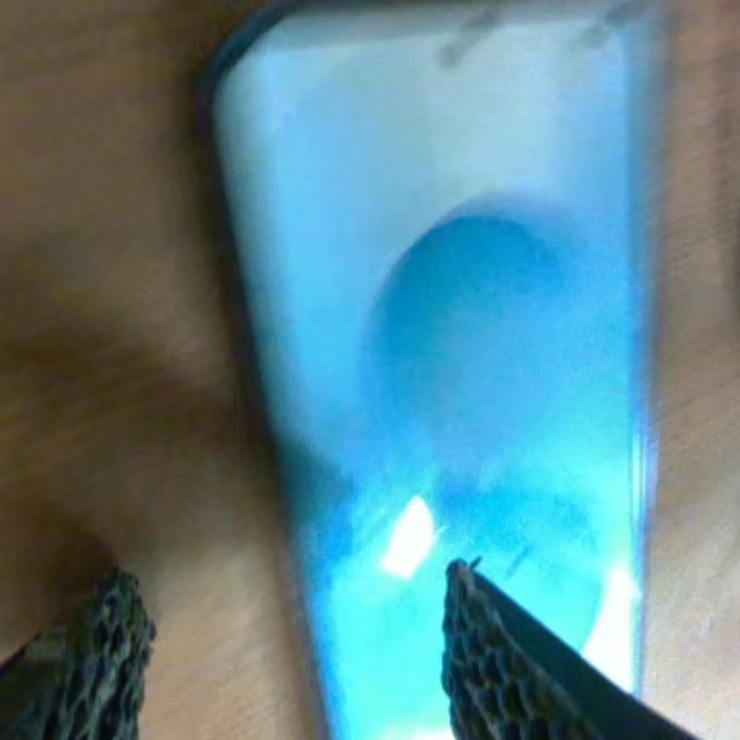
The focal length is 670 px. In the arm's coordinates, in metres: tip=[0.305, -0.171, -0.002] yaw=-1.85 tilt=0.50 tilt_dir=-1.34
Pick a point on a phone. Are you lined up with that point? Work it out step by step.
Phone: at (434, 142)
Where the gripper would land: (253, 562)
Gap right in the picture: about 0.025 m
Gap up in the picture: about 0.065 m
Picture right, in the arm's axes = (cos(yaw), sin(yaw)) = (cos(-1.85), sin(-1.85)) = (-0.276, -0.961)
Picture up, in the arm's axes = (-sin(yaw), cos(yaw)) = (0.961, -0.276)
Move = gap right * picture right + gap up * picture up = 0.025 * (-0.276, -0.961) + 0.065 * (0.961, -0.276) = (0.056, -0.042) m
Goal = tip + move = (0.305, -0.171) + (0.056, -0.042) = (0.361, -0.213) m
Distance to move = sqrt(0.056^2 + (-0.042)^2) = 0.070 m
Lined up (within 0.02 m)? 0.070 >= 0.02, so no
